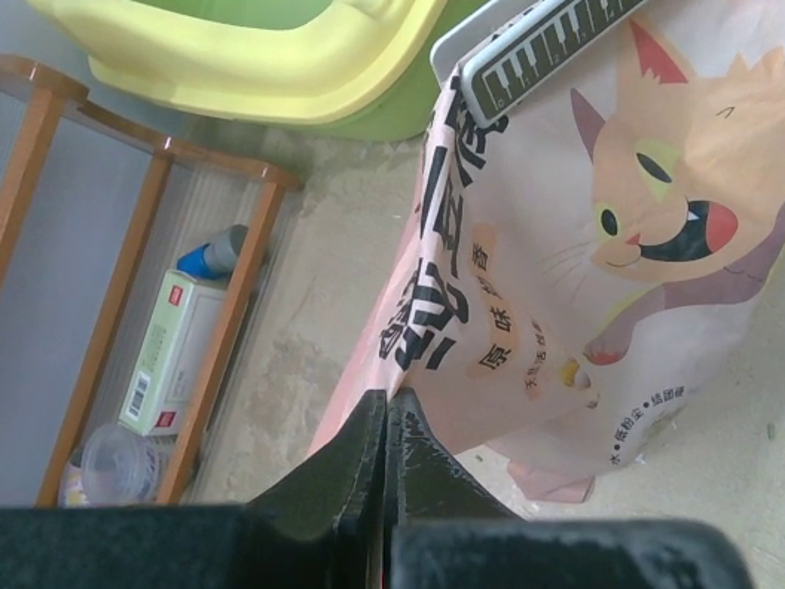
* **the small box @ x=188, y=304 major axis length:** 11.1 centimetres
* **the small box @ x=188, y=304 width across:** 4.2 centimetres
* **the bag vs the litter box @ x=314, y=36 nearer camera:** the bag
